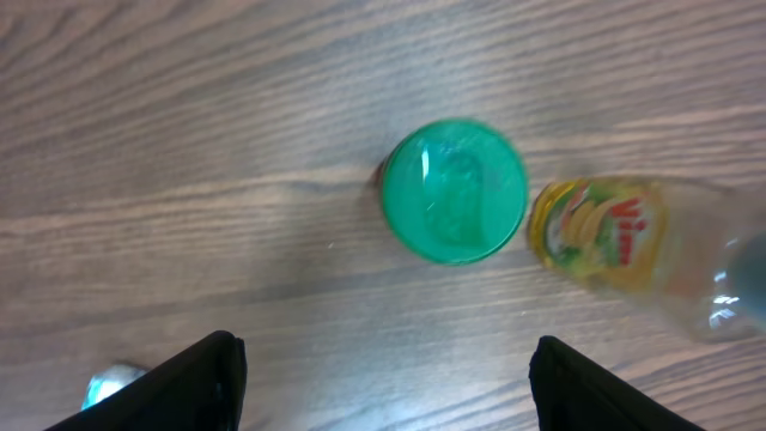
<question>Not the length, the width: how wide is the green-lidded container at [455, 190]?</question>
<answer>About 2.6 inches, judging by the image.</answer>
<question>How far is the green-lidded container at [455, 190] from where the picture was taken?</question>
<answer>Estimated at 6.8 inches.</answer>
